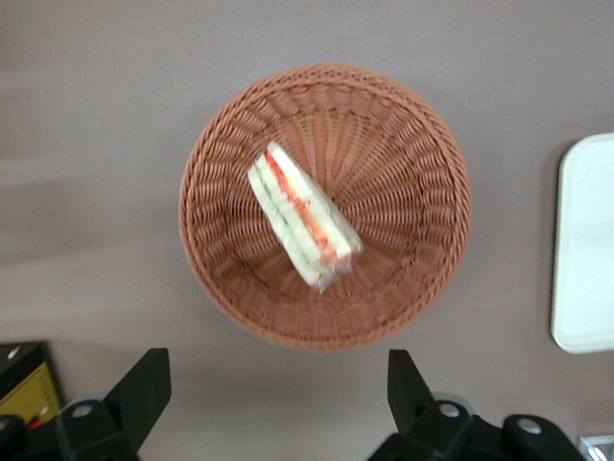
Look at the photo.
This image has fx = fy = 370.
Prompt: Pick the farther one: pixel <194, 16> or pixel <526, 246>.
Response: I'd go with pixel <526, 246>.

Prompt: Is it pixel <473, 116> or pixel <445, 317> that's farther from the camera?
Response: Pixel <445, 317> lies farther out.

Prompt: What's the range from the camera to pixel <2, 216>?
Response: The camera is 427 mm from pixel <2, 216>.

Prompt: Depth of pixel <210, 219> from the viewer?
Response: Roughly 397 mm from the viewpoint.

